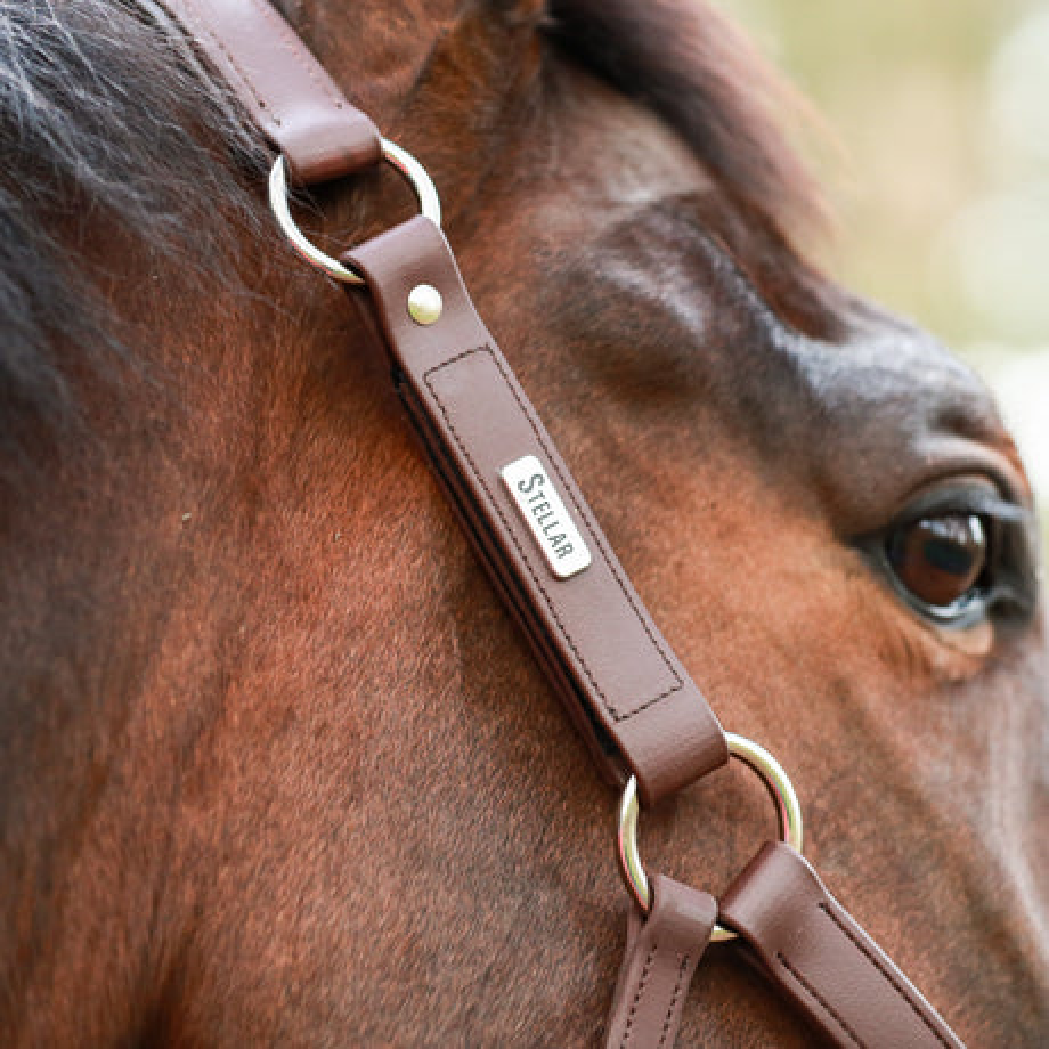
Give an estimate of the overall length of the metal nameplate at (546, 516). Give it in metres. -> Somewhere around 0.033 m.
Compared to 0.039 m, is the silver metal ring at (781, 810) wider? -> yep
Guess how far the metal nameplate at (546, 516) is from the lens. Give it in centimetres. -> 49.0 cm from the camera.
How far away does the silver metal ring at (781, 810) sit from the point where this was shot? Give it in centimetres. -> It's 50.7 cm away.
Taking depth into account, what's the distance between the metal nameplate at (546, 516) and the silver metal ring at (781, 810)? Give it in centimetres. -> Best guess: 10.1 cm.
